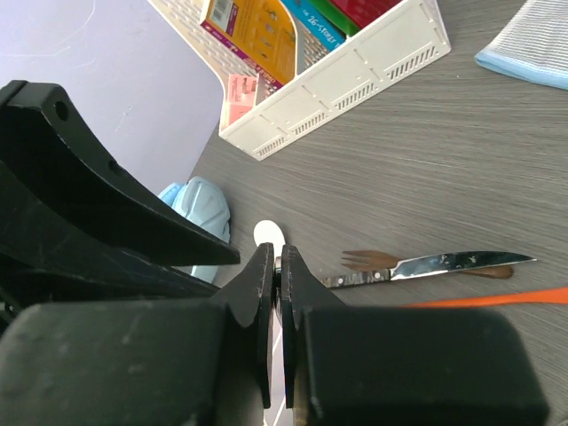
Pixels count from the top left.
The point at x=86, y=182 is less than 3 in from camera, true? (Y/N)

N

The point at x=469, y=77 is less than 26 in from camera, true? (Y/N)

Y

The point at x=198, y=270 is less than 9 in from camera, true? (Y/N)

N

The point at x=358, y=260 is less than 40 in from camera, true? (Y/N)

Y

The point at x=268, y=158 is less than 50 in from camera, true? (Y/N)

Y

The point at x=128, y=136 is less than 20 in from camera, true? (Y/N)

N

